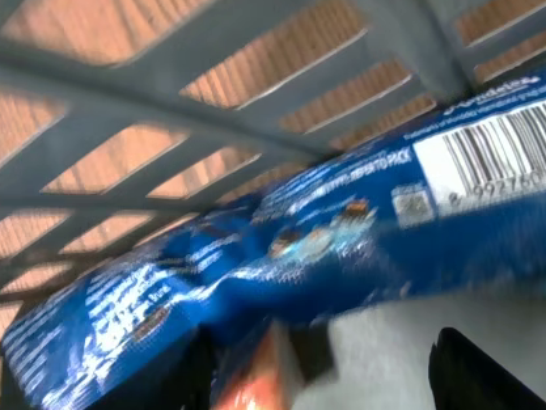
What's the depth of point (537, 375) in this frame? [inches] 4.3
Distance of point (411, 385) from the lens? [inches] 5.0
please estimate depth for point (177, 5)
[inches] 7.5
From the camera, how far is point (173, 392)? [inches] 3.0
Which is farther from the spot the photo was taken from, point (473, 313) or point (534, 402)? point (473, 313)
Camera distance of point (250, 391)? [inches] 4.9
